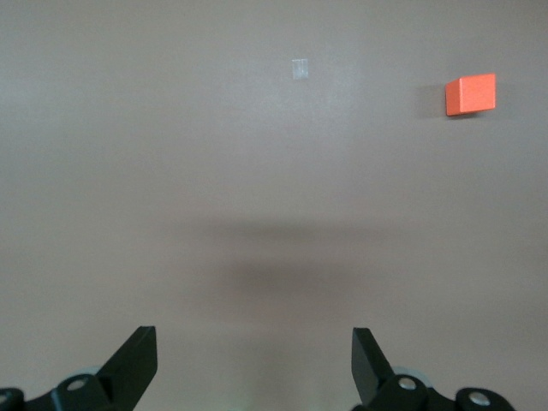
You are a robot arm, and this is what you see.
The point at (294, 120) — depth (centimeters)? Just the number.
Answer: 54.0
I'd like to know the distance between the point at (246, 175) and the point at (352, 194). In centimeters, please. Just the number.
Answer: 18.1
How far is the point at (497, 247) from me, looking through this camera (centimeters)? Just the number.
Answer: 55.4
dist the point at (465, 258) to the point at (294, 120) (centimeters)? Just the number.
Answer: 37.1
